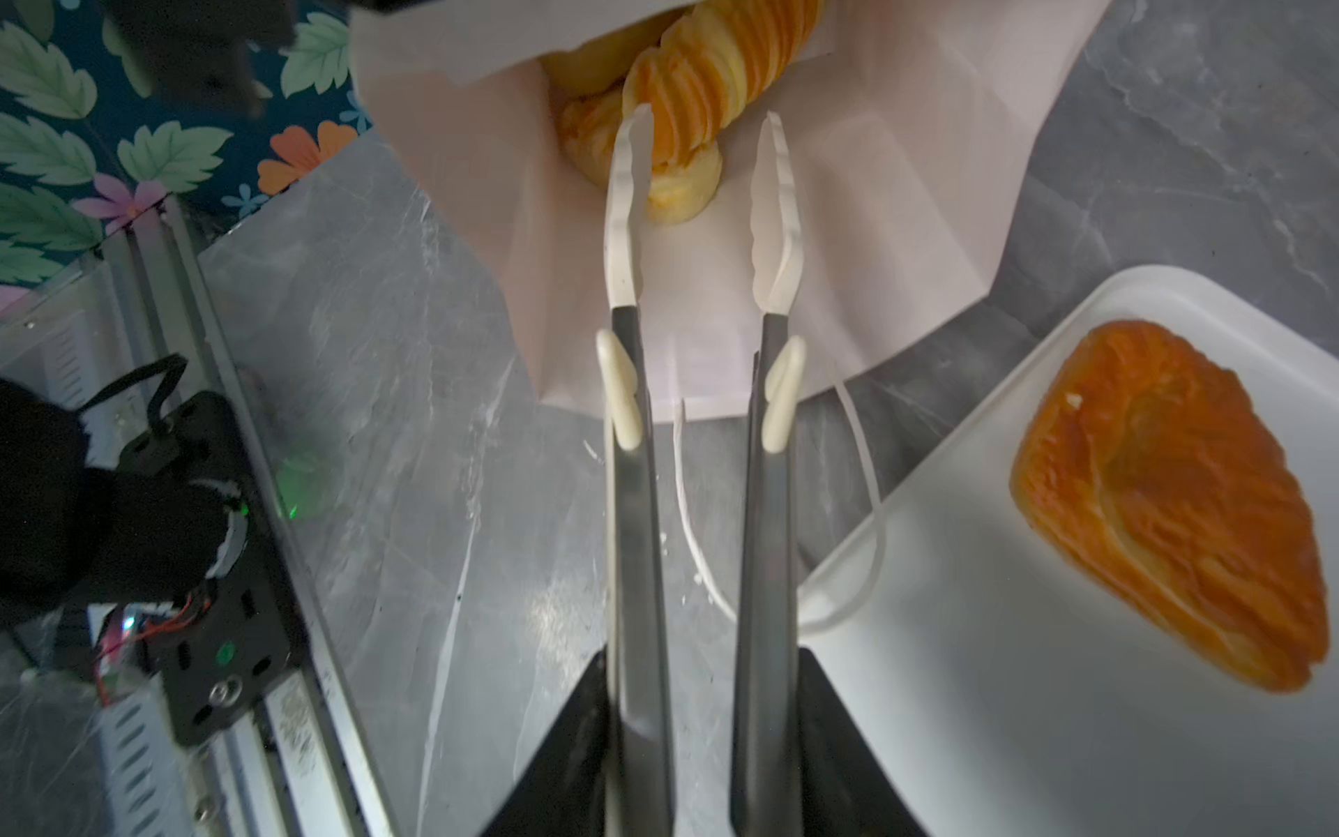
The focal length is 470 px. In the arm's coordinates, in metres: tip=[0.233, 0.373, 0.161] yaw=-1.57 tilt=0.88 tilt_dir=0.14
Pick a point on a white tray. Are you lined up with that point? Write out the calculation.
White tray: at (1039, 716)
Where the gripper would land if lowered vertically: (694, 672)
Offset right in the image ≈ 0.123 m
Offset up in the image ≈ -0.029 m
Image right, in the arm's axes = (cos(yaw), sin(yaw)) = (cos(-1.57), sin(-1.57)) = (0.001, -1.000)
Image up, in the arm's axes = (-sin(yaw), cos(yaw)) = (1.000, 0.001)
Move = offset right · image right + offset up · image up = 0.123 · (0.001, -1.000) + (-0.029) · (1.000, 0.001) = (-0.029, -0.123) m
Goal = tip + move = (0.233, 0.373) + (-0.029, -0.123) = (0.204, 0.250) m
Distance to move = √((-0.029)² + (-0.123)²) = 0.126 m
Lined up (within 0.02 m)? 0.126 ≥ 0.02, so no
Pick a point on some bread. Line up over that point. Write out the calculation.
Bread: at (1155, 486)
Where the gripper would land if lowered vertically: (694, 672)
Offset right in the image ≈ 0.162 m
Offset up in the image ≈ 0.051 m
Image right, in the arm's axes = (cos(yaw), sin(yaw)) = (cos(-1.57), sin(-1.57)) = (0.001, -1.000)
Image up, in the arm's axes = (-sin(yaw), cos(yaw)) = (1.000, 0.001)
Move = offset right · image right + offset up · image up = 0.162 · (0.001, -1.000) + 0.051 · (1.000, 0.001) = (0.051, -0.162) m
Goal = tip + move = (0.233, 0.373) + (0.051, -0.162) = (0.284, 0.211) m
Distance to move = √(0.051² + (-0.162)²) = 0.170 m
Lined up already (within 0.02 m)? 0.170 ≥ 0.02, so no
